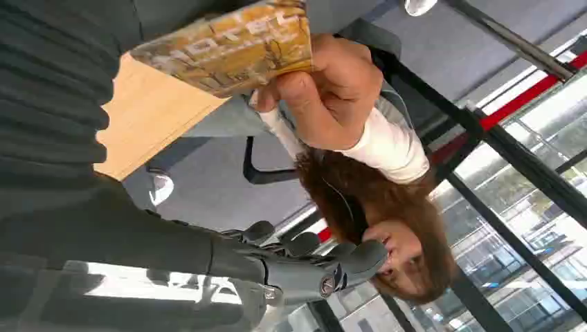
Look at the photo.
### What depth does the camera see point (475,261) at? Reply in plain English.
Depth: 2.88 metres.

### At what distance from the camera does point (135,132) appear? Reply in plain English.
About 0.53 metres.

### Please compare point (269,196) and point (494,29) and say which is nearer to the camera. Reply in plain English.
The nearer one is point (494,29).

### What distance separates point (468,258) from point (135,132)? Reply in plain English.
My estimate is 3.23 metres.

### Is point (156,108) further back in the scene than point (173,151)? True or false?
false

### What's the depth to point (468,258)? Reply in plain English.
Roughly 2.90 metres.

